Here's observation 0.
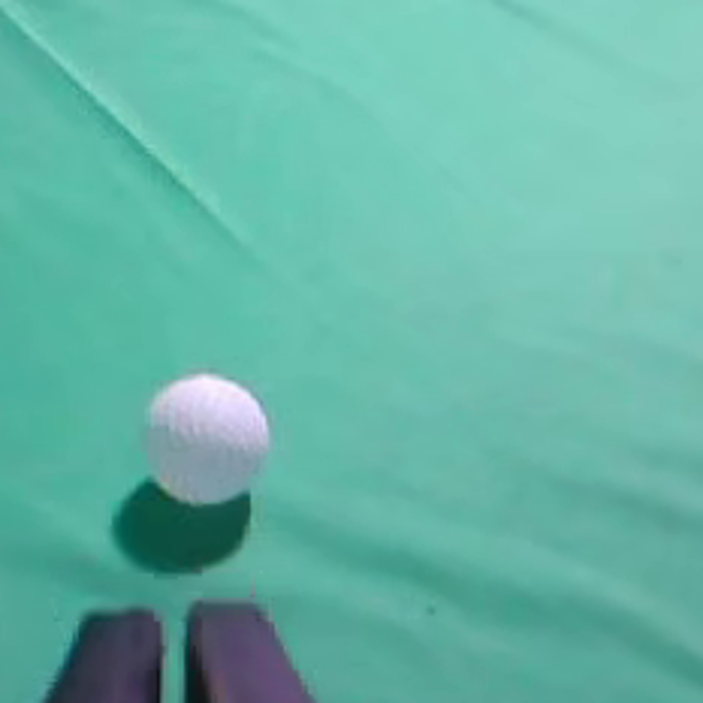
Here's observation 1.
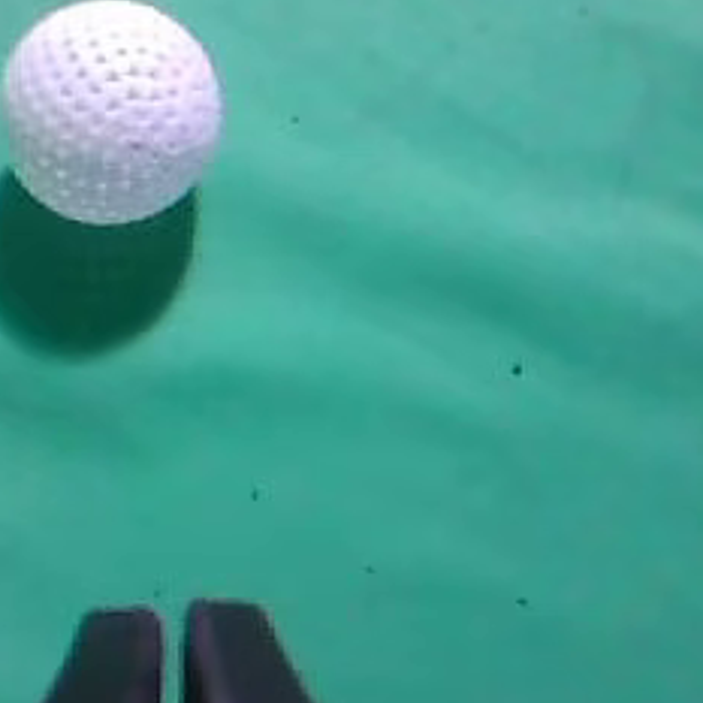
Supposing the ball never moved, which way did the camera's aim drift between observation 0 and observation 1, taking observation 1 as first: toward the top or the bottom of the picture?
The top.
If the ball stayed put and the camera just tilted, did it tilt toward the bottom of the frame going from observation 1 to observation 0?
No.
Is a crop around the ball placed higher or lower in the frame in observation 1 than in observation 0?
Higher.
